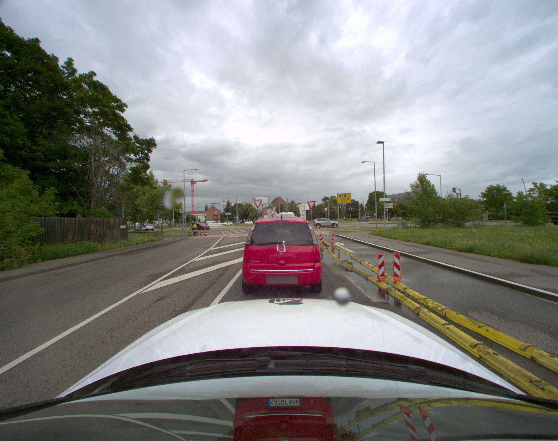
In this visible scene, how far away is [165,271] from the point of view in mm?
6894

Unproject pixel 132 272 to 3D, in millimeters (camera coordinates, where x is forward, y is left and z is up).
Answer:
(6932, 4995, -1738)

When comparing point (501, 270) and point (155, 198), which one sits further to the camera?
point (155, 198)

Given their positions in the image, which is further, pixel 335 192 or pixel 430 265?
pixel 335 192

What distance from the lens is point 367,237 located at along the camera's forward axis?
16191 mm

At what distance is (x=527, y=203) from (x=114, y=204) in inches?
1466

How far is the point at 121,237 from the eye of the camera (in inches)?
613

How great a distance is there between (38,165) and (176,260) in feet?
41.5

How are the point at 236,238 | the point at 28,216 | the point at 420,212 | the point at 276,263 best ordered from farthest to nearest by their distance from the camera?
the point at 420,212 → the point at 236,238 → the point at 28,216 → the point at 276,263

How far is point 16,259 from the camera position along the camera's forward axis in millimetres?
7826

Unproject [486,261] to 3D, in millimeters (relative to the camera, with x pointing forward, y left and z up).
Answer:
(6651, -6497, -1314)

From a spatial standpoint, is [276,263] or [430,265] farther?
[430,265]

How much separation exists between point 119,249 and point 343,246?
14.4 m

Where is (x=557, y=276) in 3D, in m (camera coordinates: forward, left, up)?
(4.80, -6.32, -1.31)

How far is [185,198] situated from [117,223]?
17.0 meters

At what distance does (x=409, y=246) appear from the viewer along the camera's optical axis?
10.4 meters

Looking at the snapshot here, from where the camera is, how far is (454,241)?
32.2 ft

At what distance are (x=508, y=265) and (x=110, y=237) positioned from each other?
798 inches

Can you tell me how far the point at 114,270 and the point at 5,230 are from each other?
4.84m

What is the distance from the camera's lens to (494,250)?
7.57 meters

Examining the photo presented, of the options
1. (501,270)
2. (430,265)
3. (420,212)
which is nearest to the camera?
(501,270)

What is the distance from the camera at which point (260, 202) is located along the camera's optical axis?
1925cm

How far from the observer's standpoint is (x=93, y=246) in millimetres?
12225
